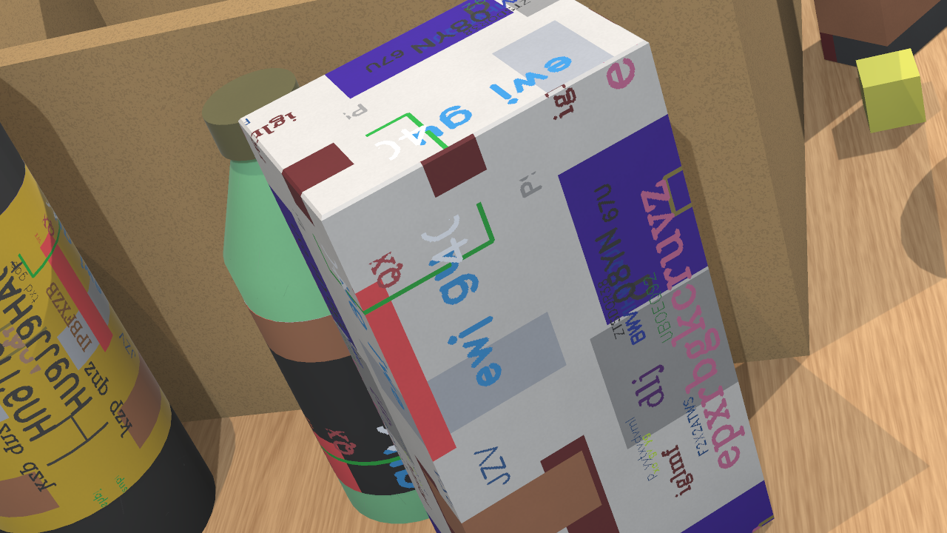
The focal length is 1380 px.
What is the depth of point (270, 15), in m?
0.433
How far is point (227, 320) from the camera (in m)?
0.523
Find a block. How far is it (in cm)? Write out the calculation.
Location: (891, 90)
Edge pixels: (884, 54), (899, 127)
Size in pixels = √((899 − 884)² + (127 − 54)²) = 75 px
Real size ≈ 3.1 cm
Depth = focal length × real size ÷ size in pixels = 1380 × 3.1 ÷ 75 = 57.0 cm
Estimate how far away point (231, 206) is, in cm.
42.3
